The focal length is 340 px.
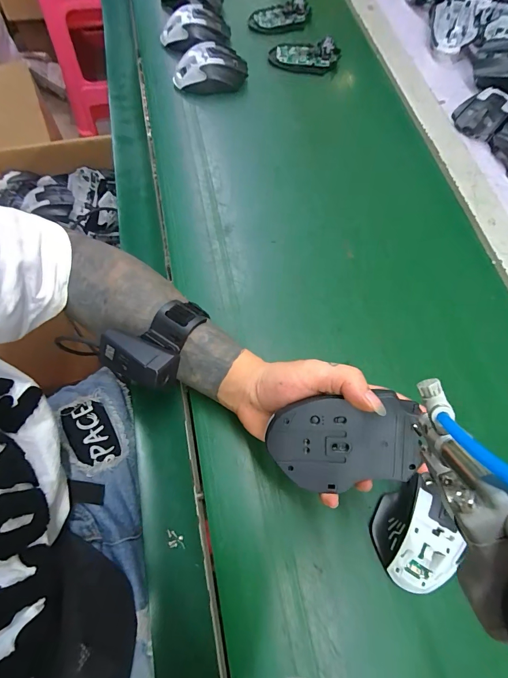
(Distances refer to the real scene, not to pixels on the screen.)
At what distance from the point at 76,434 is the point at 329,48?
0.73 metres

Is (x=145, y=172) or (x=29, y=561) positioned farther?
(x=145, y=172)

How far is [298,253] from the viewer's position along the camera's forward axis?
17.30 inches

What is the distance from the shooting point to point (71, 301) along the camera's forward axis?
312mm

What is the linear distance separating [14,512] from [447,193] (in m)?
0.62

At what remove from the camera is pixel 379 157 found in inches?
20.11

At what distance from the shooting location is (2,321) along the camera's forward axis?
27.7cm

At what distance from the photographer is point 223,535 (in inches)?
11.69

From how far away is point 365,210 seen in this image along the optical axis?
0.48 meters

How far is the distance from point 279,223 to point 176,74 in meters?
0.32

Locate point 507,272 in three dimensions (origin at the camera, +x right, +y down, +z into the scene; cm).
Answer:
(31.7, -8.0, 43.3)

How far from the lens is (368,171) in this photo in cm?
50.4

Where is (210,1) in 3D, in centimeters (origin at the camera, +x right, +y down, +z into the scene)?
(-8.0, -59.8, 64.4)

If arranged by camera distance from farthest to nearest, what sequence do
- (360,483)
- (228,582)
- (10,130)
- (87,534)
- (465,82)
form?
(10,130) > (465,82) > (87,534) > (228,582) > (360,483)

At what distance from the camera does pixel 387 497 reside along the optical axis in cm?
30.9

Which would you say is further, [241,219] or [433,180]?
[433,180]

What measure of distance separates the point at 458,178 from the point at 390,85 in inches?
8.35

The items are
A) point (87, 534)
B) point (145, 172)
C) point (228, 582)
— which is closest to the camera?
point (228, 582)

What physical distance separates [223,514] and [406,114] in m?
0.63

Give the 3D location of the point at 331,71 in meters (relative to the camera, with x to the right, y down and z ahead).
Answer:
(0.129, -0.445, 0.602)

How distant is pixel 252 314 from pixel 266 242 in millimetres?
105

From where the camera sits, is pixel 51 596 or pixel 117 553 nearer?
pixel 51 596

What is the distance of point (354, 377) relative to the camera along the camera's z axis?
232mm
